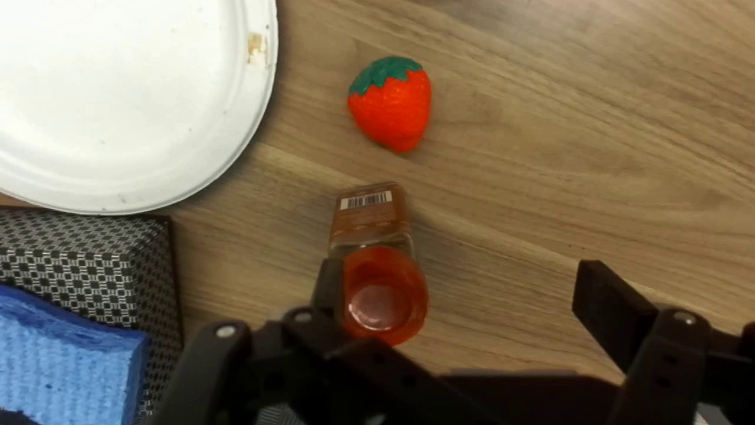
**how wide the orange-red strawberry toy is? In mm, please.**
roughly 44 mm

